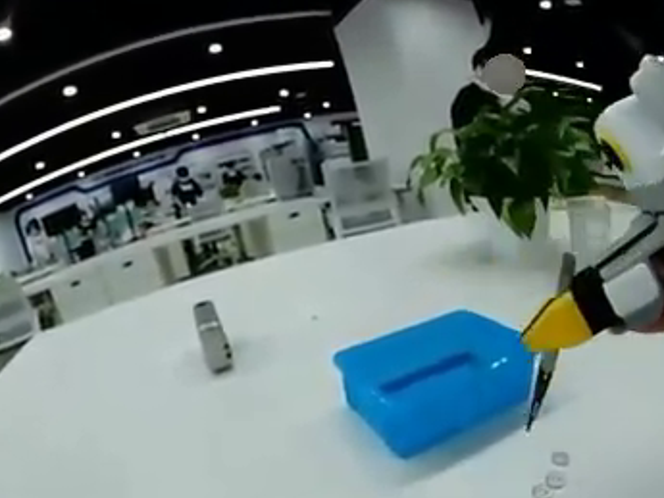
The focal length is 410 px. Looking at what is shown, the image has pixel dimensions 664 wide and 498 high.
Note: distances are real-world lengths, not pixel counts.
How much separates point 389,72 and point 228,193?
2610 millimetres

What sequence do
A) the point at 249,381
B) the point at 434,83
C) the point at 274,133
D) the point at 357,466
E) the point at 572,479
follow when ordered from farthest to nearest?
the point at 274,133 → the point at 434,83 → the point at 249,381 → the point at 357,466 → the point at 572,479

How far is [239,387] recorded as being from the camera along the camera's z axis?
1.455ft

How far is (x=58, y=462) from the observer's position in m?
0.325

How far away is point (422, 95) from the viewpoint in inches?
124.32

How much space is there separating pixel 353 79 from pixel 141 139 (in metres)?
2.735

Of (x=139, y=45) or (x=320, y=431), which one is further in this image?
(x=139, y=45)

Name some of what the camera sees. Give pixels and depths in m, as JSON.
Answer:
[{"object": "tweezers", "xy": [543, 381], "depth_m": 0.236}, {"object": "washers", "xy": [553, 483], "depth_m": 0.232}, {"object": "blue container", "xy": [434, 377], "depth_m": 0.397}]

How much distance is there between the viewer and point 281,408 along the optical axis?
38.8 cm

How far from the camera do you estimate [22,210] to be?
437.1 cm

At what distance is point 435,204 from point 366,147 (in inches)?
50.27

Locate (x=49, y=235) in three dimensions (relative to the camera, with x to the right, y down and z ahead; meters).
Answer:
(-3.642, -0.412, 4.467)

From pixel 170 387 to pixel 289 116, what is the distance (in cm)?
526.1

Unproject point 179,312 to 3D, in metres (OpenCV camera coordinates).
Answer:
(-0.317, 0.127, 0.803)

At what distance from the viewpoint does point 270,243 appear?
9.447ft

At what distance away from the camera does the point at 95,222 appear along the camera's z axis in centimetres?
464.6

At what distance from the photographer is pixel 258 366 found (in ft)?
1.608

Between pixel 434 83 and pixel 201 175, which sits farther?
pixel 201 175
